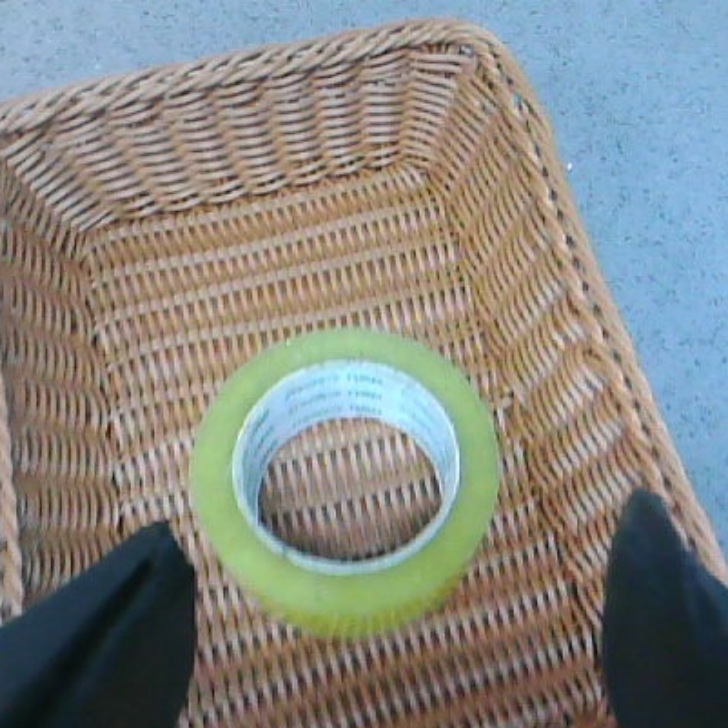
Prompt: Wider than 5 centimetres? I mean the tape near (313, 380).
Response: yes

Prompt: Which is closer to the camera if you compare the brown basket near (164, 222) and the tape near (313, 380)?
Response: the tape

Prompt: How far apart, point to point, are the brown basket near (164, 222) and the tape near (313, 380)? Don't use digits.
Response: fourteen centimetres

